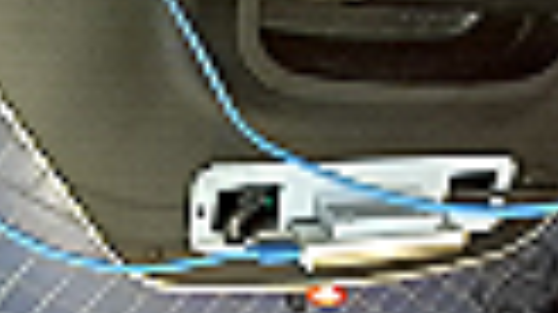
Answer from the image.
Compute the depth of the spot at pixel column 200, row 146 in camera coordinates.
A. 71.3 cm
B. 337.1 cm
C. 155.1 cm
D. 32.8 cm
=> D
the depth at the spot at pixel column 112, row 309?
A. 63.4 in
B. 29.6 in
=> B
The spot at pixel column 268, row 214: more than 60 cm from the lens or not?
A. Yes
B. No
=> B
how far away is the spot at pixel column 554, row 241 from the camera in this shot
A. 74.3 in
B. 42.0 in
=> B
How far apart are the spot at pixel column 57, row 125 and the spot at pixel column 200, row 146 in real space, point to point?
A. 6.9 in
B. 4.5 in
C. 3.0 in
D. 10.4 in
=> C
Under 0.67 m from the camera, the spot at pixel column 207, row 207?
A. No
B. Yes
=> B
